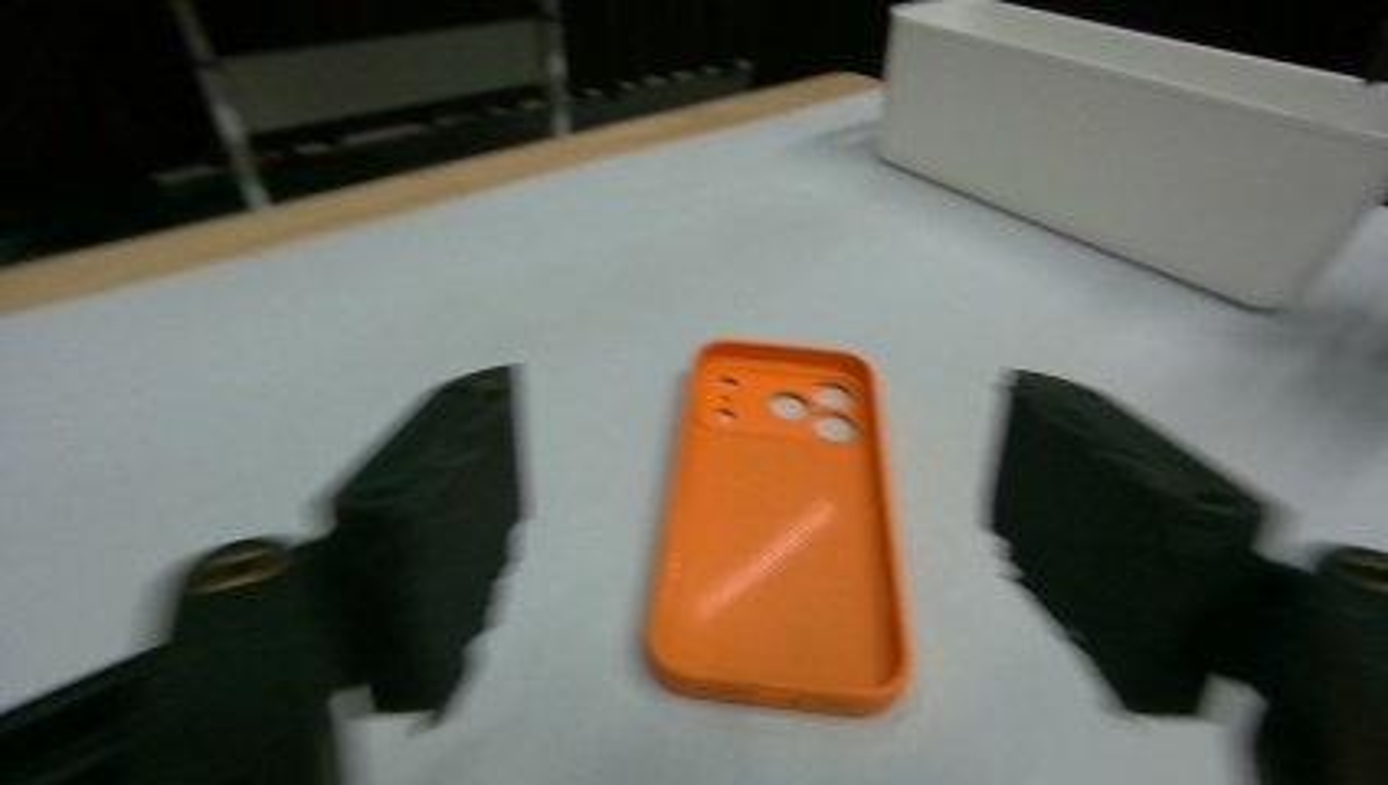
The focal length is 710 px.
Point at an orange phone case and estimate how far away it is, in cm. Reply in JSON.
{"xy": [780, 511], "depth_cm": 24.8}
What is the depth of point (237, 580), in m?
0.06
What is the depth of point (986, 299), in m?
0.37
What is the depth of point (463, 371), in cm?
30.5
